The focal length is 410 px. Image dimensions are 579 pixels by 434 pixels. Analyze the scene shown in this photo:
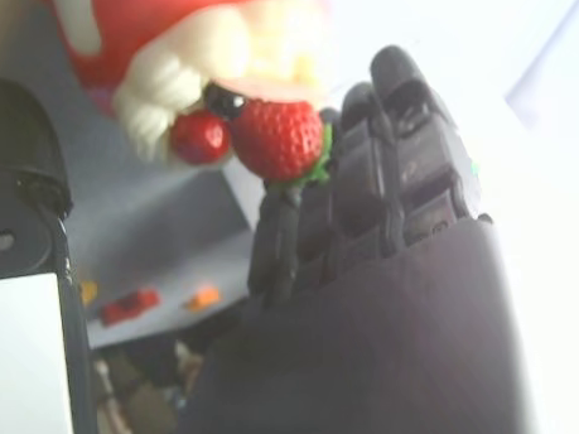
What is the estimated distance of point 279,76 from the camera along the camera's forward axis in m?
0.099

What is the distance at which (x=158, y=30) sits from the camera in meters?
0.090

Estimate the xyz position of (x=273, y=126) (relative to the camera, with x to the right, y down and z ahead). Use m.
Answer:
(-0.004, -0.022, 0.100)

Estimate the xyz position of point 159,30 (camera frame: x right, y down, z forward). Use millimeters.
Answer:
(-28, -40, 90)

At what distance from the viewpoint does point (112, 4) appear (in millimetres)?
90

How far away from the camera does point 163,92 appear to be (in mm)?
91

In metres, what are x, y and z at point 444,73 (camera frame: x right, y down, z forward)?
(0.080, -0.074, 0.216)

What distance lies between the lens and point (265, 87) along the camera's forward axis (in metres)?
0.098

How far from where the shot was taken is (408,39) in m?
0.218

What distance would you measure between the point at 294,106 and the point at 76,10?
0.177 ft

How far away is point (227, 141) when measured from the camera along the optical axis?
0.340 ft

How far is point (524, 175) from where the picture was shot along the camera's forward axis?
20.3 centimetres

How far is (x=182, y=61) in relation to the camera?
8.9 centimetres

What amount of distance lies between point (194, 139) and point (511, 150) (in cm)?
17.0
